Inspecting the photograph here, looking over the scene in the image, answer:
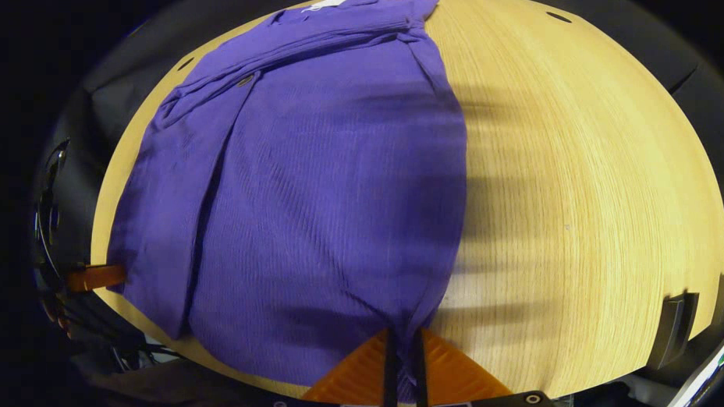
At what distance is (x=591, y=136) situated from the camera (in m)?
0.13

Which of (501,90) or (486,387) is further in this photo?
(501,90)

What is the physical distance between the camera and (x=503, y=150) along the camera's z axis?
0.459 ft

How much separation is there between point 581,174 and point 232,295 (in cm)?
25.9

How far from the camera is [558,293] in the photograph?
4.10 inches

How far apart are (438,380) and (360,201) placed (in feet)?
0.37

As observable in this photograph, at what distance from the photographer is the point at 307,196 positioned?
0.15 metres

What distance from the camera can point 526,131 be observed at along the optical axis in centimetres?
14.1

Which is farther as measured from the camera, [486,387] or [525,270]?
[525,270]

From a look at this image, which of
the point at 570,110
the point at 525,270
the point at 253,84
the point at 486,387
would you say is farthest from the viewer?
the point at 253,84

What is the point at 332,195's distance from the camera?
0.15m

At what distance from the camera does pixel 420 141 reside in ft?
0.49

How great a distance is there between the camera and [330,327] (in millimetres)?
126

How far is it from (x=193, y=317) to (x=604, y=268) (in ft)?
0.99

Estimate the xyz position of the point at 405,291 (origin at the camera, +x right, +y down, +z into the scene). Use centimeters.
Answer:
(2.3, 5.4, 12.5)

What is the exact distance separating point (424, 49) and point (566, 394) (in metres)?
0.33

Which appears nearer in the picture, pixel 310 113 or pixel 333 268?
pixel 333 268

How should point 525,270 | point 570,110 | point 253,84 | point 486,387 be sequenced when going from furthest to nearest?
point 253,84 > point 570,110 > point 525,270 > point 486,387

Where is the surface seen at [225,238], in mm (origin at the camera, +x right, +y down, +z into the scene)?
(-98, 25, 158)

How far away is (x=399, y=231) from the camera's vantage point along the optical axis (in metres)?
0.13

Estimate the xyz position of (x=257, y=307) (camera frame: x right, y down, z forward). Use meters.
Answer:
(-0.070, 0.072, 0.138)

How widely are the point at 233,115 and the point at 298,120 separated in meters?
0.08
